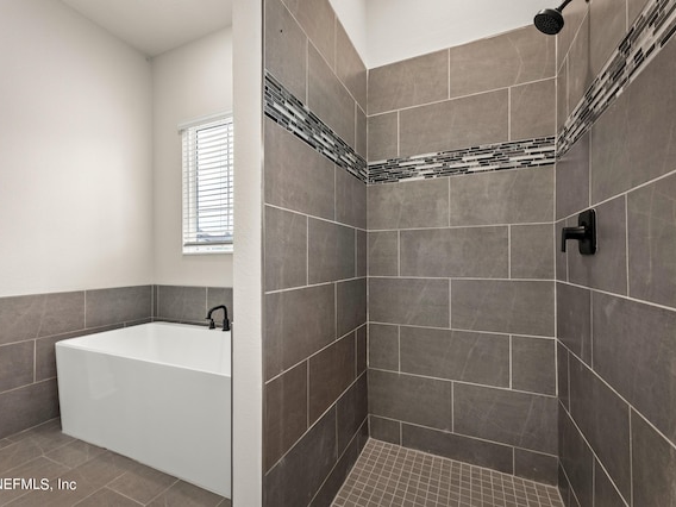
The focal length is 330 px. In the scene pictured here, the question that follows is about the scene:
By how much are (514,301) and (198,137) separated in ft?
8.81

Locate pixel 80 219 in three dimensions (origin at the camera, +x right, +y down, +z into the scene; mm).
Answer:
(-1962, -258, 2427)

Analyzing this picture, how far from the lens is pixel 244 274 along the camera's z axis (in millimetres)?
1090

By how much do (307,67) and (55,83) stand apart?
2156 millimetres

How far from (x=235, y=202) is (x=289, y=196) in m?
0.21

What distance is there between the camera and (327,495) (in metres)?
1.48

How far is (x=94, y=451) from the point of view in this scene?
1879 millimetres

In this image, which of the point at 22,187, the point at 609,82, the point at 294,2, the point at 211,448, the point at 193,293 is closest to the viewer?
the point at 609,82

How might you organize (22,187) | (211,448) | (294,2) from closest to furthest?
(294,2)
(211,448)
(22,187)

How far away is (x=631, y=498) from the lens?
892 mm

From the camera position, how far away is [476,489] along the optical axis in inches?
63.7

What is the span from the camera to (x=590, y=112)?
47.7 inches

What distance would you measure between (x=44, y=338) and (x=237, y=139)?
219 cm

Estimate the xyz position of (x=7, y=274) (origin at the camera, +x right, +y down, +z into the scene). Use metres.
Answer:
(-2.10, 0.13, 2.01)

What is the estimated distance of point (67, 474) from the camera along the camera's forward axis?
167 cm

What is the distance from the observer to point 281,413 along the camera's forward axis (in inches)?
45.4

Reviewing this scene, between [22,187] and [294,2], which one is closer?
[294,2]

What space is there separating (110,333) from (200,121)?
1832 millimetres

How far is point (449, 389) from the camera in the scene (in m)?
1.84

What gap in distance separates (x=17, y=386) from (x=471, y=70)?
3353 mm

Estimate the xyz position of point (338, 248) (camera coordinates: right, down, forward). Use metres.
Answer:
(0.00, -0.03, 1.62)

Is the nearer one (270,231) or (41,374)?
(270,231)

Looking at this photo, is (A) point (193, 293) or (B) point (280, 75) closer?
(B) point (280, 75)
